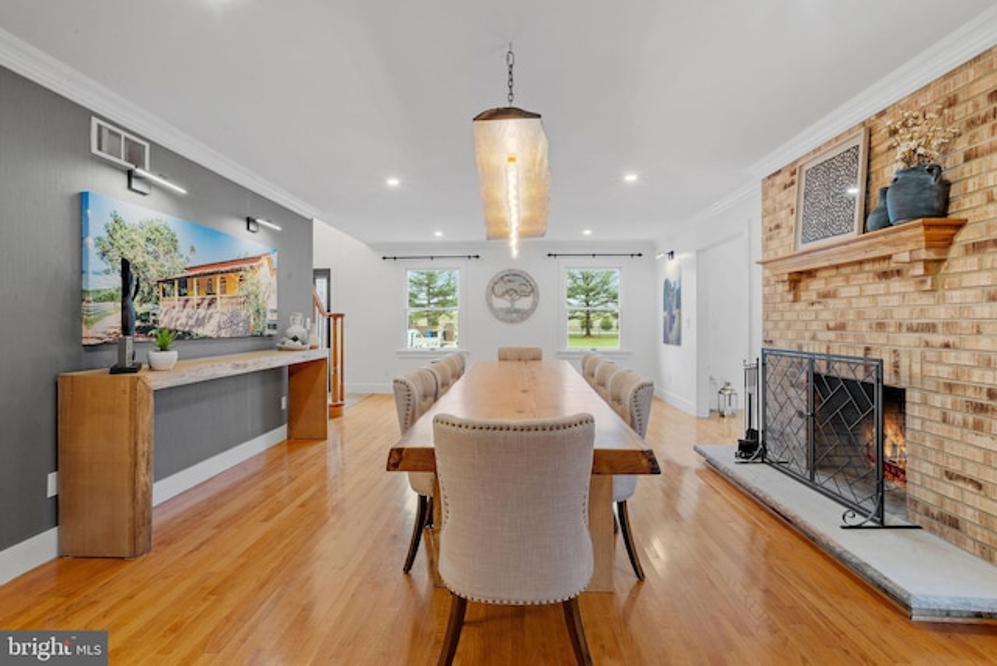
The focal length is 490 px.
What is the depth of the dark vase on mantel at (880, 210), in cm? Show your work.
Edge pixels: (880, 187), (883, 228)
True span ≈ 21.8 cm
Span in the image = √((883 - 880)² + (228 - 187)²) = 41 px
Depth = focal length × true span / span in the image = 490 × 21.8 / 41 = 260.5 cm
